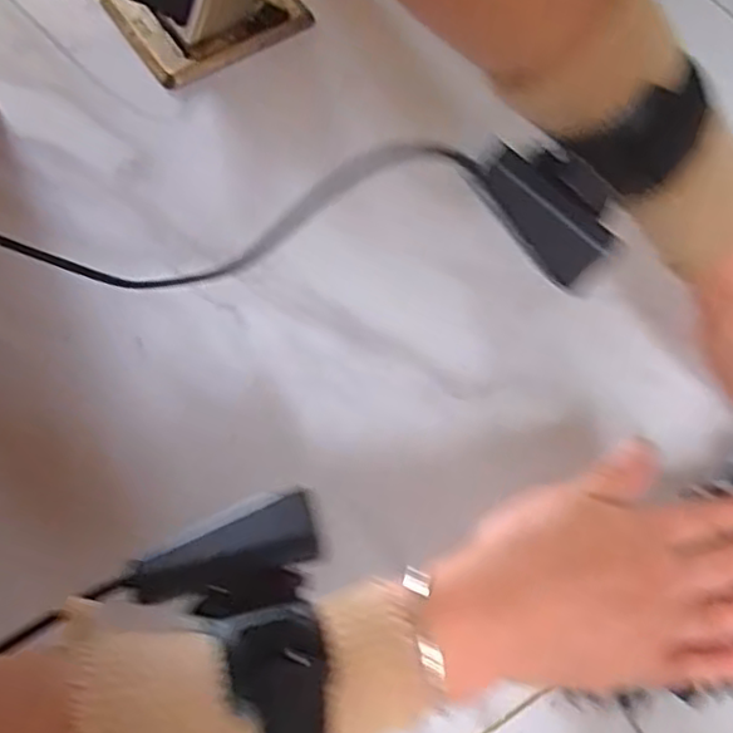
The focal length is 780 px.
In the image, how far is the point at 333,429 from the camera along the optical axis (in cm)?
41.1

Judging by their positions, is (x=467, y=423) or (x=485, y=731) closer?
(x=485, y=731)

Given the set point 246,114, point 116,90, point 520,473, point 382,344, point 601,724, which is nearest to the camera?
point 601,724

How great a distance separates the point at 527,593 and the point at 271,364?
201 millimetres

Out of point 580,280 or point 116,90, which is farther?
point 116,90

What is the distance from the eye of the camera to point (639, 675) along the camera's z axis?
1.038 ft

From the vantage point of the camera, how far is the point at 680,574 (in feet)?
1.060

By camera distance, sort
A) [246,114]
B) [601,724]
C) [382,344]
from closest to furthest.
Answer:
[601,724] → [382,344] → [246,114]

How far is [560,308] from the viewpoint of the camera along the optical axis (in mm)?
423

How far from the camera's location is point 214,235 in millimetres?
476

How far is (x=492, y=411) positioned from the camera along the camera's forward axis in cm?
40.4

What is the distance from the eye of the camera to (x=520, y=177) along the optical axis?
0.321 meters

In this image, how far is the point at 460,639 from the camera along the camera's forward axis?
0.281 m

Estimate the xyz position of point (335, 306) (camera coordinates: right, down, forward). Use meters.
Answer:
(-0.016, -0.033, 0.443)

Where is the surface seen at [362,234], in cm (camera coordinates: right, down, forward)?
(-0.1, -7.6, 46.1)

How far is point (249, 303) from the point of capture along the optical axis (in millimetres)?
452

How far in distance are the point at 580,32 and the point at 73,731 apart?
0.904ft

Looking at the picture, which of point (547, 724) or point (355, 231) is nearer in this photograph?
point (547, 724)

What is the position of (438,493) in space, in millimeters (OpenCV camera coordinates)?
(37, 65, 389)

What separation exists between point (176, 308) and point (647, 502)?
273 mm

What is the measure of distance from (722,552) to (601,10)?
228mm

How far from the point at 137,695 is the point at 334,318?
0.780ft

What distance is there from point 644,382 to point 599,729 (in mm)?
174
